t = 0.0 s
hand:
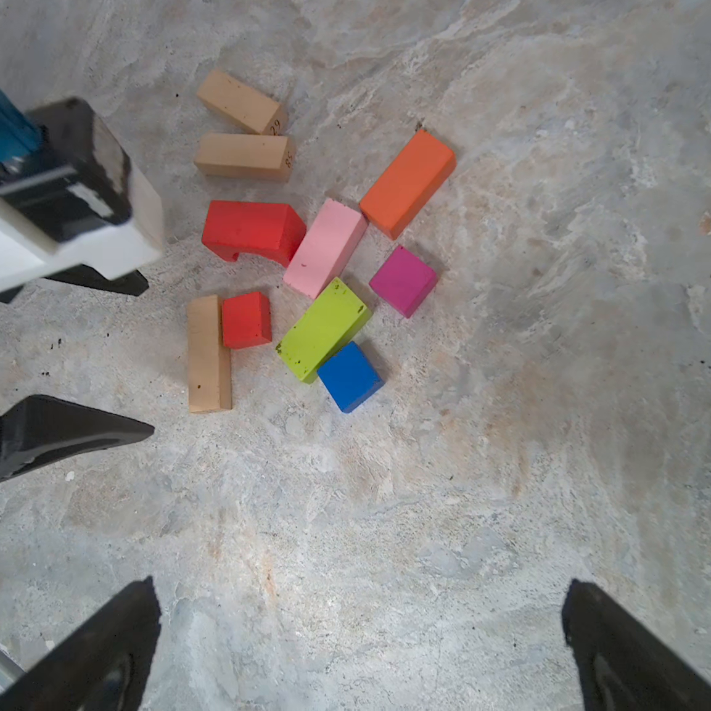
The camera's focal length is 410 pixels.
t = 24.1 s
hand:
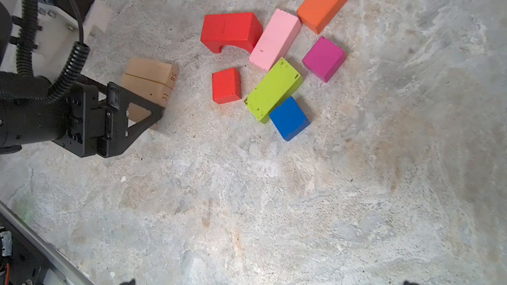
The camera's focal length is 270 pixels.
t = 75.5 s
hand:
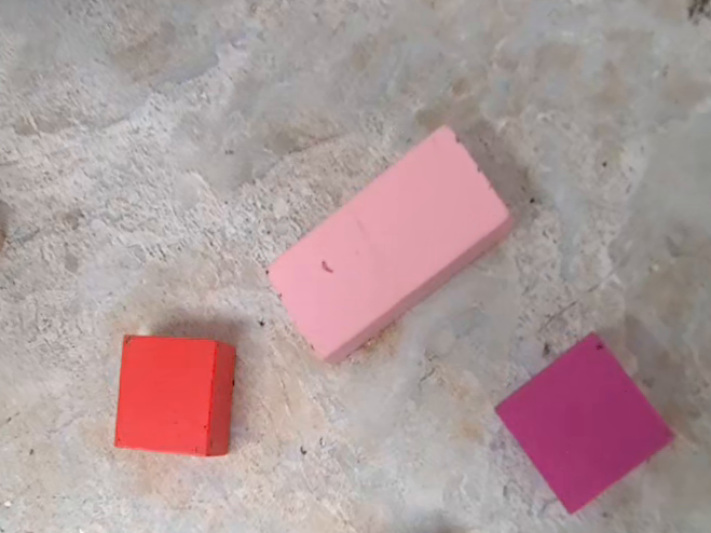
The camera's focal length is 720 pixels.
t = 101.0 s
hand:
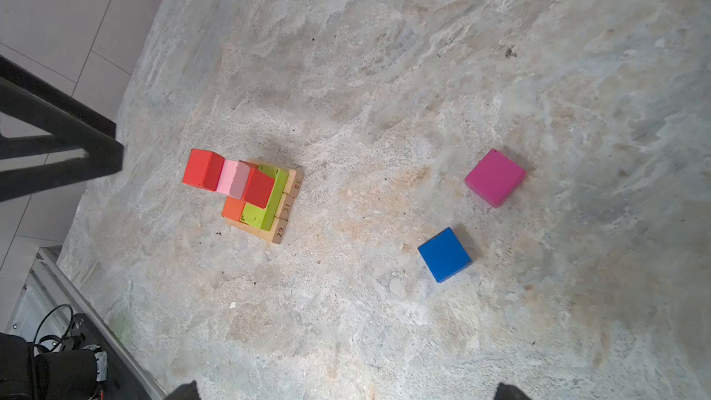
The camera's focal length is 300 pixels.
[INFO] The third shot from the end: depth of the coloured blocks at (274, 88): 27.5 cm.
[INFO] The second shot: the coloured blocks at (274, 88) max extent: 6.2 cm.
